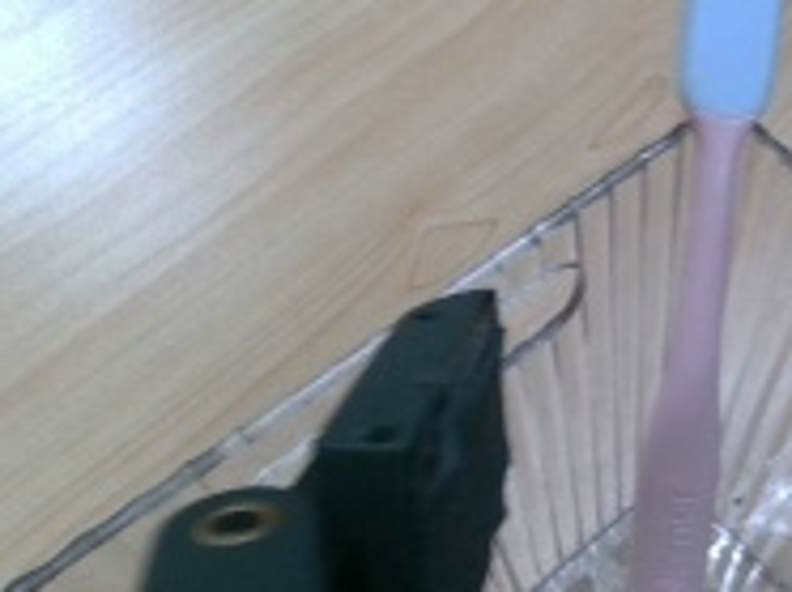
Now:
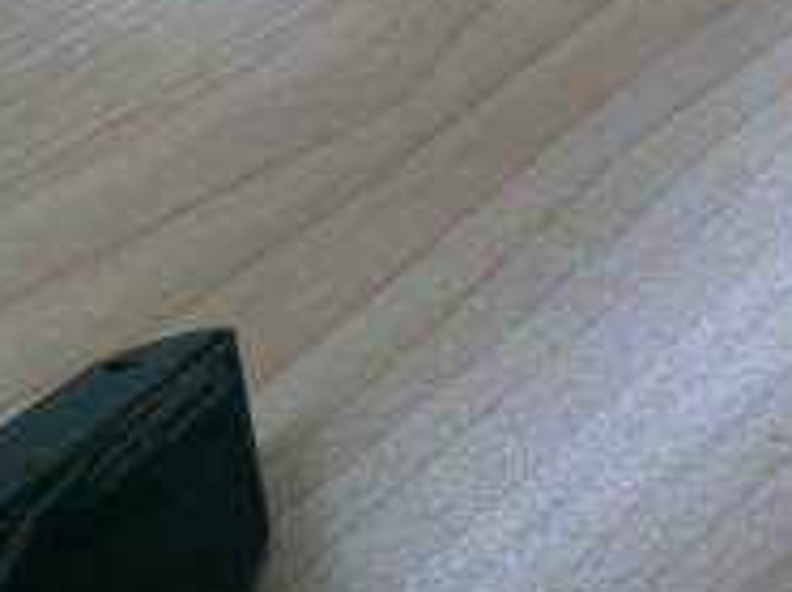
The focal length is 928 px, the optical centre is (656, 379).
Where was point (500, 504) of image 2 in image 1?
out of view
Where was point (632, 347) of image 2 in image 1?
out of view
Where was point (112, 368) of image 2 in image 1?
on the gripper
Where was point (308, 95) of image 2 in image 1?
out of view
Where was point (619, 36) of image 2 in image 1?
out of view
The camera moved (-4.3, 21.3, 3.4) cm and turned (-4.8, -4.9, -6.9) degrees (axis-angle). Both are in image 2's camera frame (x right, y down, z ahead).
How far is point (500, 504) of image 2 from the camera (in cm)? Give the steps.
In image 1: out of view, so can't triangulate
Estimated depth ≈ 9.8 cm
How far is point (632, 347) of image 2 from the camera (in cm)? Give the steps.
In image 1: out of view, so can't triangulate
Estimated depth ≈ 10.6 cm
